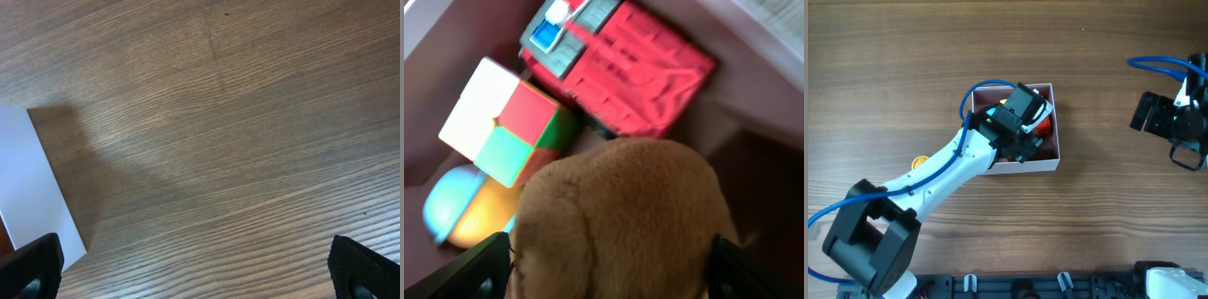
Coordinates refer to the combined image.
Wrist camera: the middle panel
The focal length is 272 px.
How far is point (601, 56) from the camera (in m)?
0.114
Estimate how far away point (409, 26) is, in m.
0.113
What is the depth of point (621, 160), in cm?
9.3
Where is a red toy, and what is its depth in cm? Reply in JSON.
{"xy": [633, 75], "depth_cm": 11.2}
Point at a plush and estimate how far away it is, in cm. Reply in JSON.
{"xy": [616, 191], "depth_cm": 8.7}
